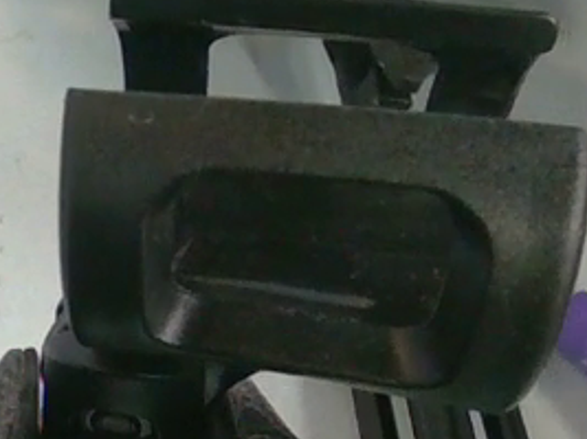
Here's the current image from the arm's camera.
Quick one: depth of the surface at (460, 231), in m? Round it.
0.09 metres, roughly.
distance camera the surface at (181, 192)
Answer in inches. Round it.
4 inches.
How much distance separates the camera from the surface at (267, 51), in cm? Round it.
The camera is 48 centimetres from the surface at (267, 51).
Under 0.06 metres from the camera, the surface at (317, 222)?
No.
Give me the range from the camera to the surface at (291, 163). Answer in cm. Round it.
9 centimetres from the camera.
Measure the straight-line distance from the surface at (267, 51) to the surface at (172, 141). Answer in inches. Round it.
16 inches or so.
